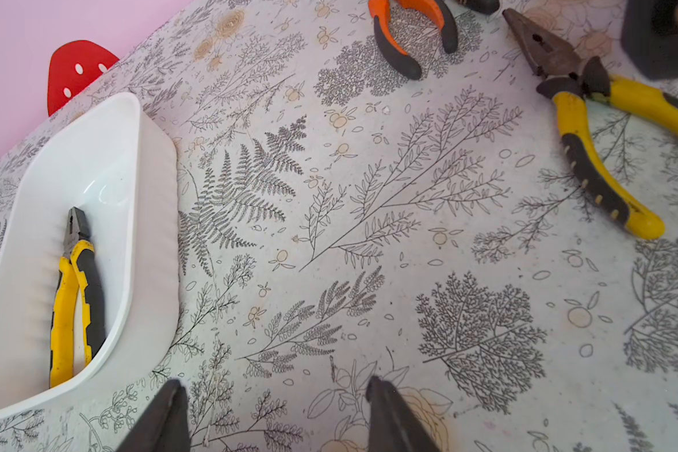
Question: The white storage box at pixel column 107, row 165 vs. the yellow-and-black pliers at pixel column 574, row 79: which is farther from the gripper fingertips? Answer in JSON.
Answer: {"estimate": "white storage box"}

Question: Horizontally in the image, is the yellow-handled pliers at pixel column 80, row 284 on the left or the right of the yellow-and-black pliers at pixel column 574, row 79? Answer in JSON.
Answer: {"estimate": "left"}

Question: Up or down in the image: which way must the yellow-handled pliers at pixel column 80, row 284 move to reach the white storage box at pixel column 107, row 165? Answer in JSON.
Answer: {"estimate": "up"}

